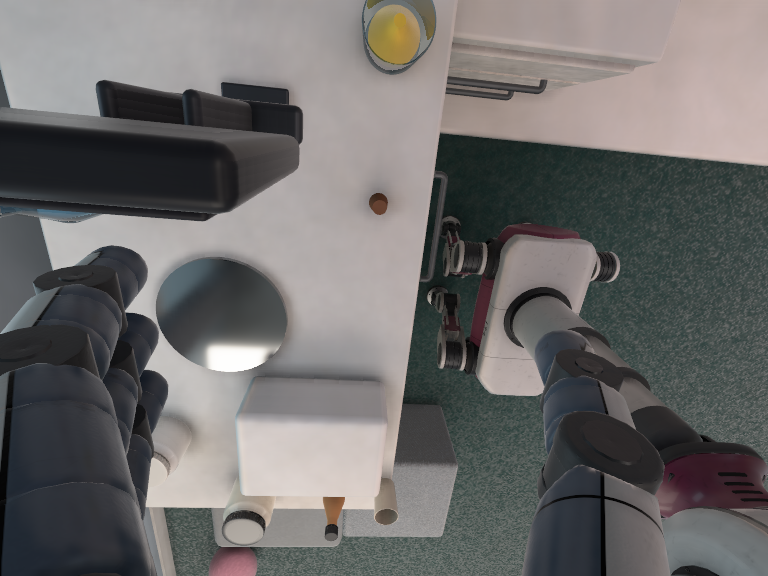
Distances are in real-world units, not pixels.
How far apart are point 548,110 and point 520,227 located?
0.417 meters

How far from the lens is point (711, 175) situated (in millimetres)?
1518

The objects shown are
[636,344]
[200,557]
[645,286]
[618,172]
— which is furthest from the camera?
[200,557]

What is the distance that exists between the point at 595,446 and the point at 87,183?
200mm

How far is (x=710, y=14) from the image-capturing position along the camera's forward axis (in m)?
1.100

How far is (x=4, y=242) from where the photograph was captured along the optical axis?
1.035 meters

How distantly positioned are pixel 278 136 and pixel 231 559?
2.487m

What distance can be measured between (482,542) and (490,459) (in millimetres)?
694

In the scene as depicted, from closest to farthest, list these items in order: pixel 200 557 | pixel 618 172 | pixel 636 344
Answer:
pixel 618 172 < pixel 636 344 < pixel 200 557

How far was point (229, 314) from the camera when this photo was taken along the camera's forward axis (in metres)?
0.768

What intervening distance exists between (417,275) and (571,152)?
1068 mm

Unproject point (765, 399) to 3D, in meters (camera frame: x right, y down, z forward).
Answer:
(2.041, 0.596, 2.005)

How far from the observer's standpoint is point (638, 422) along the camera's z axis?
2.079ft

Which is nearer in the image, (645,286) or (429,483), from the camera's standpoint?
(429,483)

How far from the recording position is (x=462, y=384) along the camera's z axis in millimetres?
1850

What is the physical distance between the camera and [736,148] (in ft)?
4.115

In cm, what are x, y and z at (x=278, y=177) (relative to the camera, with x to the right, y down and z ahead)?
(-7.1, -7.5, 25.4)

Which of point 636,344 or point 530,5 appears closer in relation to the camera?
point 530,5

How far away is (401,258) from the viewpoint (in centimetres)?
75.5

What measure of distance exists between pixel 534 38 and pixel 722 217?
57.58 inches

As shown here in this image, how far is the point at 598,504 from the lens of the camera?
0.070 meters

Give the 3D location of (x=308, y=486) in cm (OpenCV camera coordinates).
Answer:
(-16.0, 41.9, 79.2)

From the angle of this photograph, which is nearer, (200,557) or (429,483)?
(429,483)
